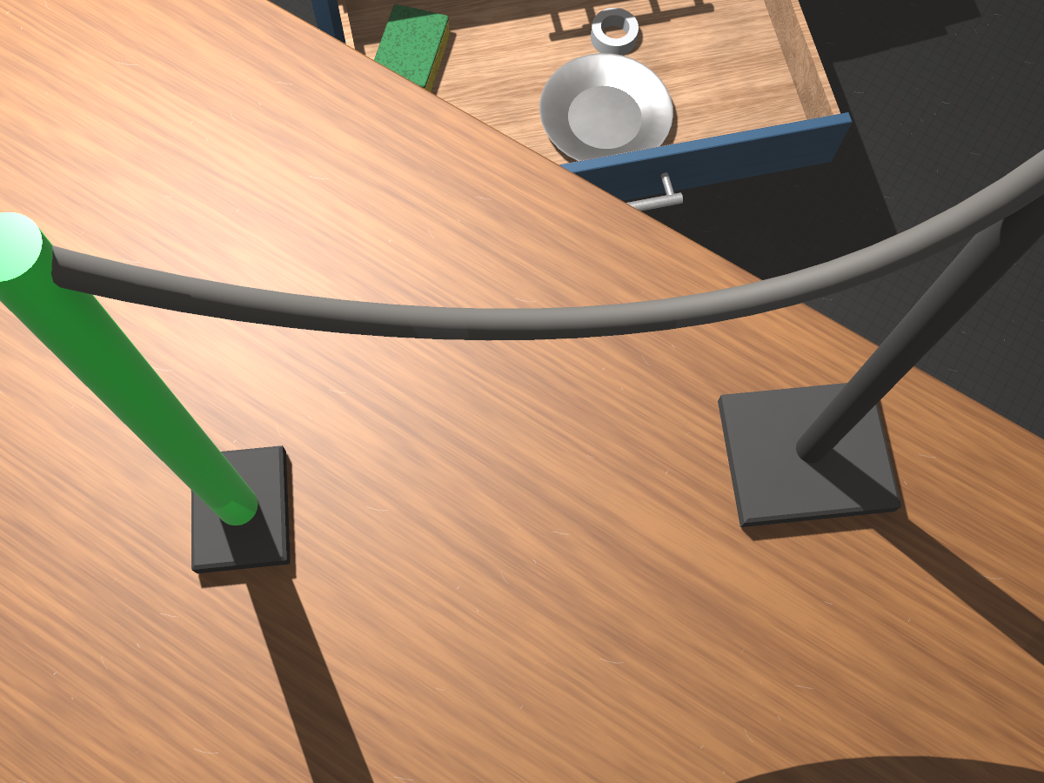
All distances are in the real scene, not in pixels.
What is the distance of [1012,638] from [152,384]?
47.9cm

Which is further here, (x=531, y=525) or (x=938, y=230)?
(x=531, y=525)

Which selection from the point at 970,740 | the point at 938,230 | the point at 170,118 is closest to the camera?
the point at 938,230

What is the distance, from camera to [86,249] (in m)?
0.682

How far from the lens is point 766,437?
634mm

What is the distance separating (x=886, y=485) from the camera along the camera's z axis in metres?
0.626

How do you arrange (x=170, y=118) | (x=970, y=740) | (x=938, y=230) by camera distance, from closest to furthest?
(x=938, y=230)
(x=970, y=740)
(x=170, y=118)

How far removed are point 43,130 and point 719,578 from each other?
513 millimetres

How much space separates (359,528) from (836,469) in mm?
276

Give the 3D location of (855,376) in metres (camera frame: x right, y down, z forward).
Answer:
(0.161, -0.007, 0.529)

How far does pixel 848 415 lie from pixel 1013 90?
1141 mm

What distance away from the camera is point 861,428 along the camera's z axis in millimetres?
638

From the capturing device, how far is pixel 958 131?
4.793 feet

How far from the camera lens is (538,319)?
16.25 inches

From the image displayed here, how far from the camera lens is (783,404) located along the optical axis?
0.641 m

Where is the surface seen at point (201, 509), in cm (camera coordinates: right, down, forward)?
(-17.9, 6.6, 61.2)

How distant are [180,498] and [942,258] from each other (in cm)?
108.5

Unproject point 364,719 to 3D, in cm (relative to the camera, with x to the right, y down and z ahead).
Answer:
(-8.5, 17.7, 59.0)

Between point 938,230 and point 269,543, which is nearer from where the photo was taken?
point 938,230

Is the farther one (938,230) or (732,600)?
(732,600)

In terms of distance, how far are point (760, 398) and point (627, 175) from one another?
53.2 cm

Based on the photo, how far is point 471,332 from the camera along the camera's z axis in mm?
407

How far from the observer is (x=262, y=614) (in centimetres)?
60.8
